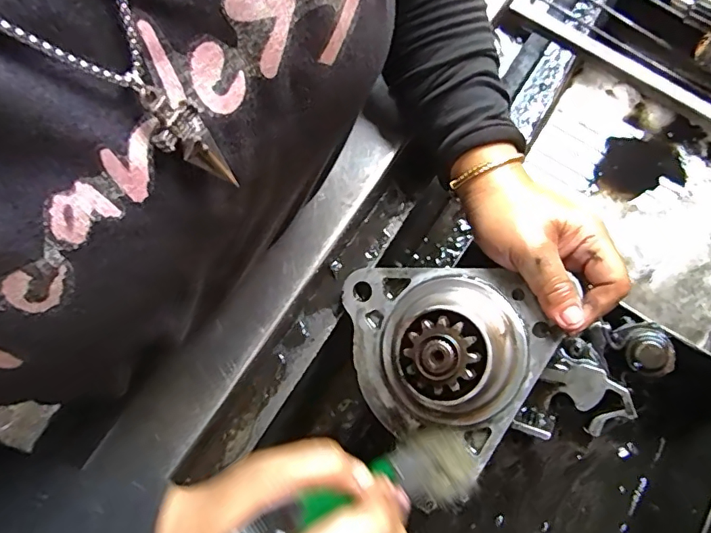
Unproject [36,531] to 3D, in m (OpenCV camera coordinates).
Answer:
(-0.138, 0.116, 0.235)

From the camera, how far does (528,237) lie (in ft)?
0.958

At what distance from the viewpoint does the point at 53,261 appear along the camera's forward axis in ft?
0.528

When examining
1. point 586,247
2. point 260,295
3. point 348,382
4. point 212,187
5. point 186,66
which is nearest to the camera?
point 186,66

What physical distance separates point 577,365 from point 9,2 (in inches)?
13.24

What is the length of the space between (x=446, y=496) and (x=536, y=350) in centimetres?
10.3

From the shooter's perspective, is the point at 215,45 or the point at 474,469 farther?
the point at 474,469

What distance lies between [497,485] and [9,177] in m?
0.461

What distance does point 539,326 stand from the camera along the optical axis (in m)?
0.303

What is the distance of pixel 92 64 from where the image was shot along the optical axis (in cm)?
14.4

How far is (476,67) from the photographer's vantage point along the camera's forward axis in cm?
31.3

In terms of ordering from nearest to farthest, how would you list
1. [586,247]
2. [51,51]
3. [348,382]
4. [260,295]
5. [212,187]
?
[51,51] < [212,187] < [586,247] < [260,295] < [348,382]

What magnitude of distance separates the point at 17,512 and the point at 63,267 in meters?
0.144

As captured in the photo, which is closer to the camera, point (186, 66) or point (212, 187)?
point (186, 66)

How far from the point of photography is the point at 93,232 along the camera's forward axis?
0.165 m

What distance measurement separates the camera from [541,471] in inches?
18.55

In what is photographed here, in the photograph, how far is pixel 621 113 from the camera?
29.41 inches

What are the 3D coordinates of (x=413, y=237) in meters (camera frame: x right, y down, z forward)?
(0.065, -0.032, 0.557)

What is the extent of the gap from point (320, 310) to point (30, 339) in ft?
0.685

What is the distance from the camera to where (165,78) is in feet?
0.539

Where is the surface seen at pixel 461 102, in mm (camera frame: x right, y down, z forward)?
(66, -102, 311)

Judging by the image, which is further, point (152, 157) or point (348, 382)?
point (348, 382)

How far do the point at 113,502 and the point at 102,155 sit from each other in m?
0.174
